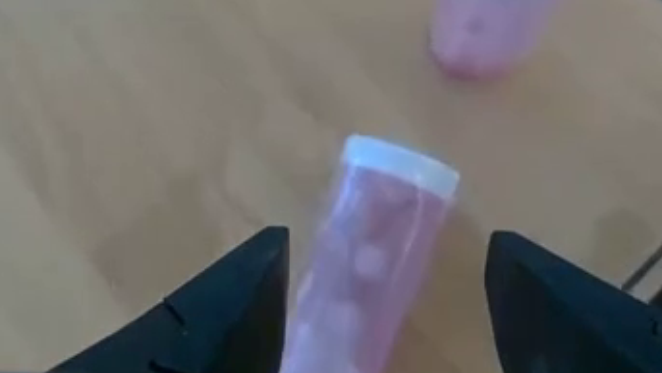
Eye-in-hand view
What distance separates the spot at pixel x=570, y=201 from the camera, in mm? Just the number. 151
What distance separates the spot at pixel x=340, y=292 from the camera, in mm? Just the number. 145
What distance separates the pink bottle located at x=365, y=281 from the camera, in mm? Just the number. 145
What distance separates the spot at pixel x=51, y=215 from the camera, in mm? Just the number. 162
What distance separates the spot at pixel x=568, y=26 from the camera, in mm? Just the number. 156
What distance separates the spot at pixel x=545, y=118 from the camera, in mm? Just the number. 154
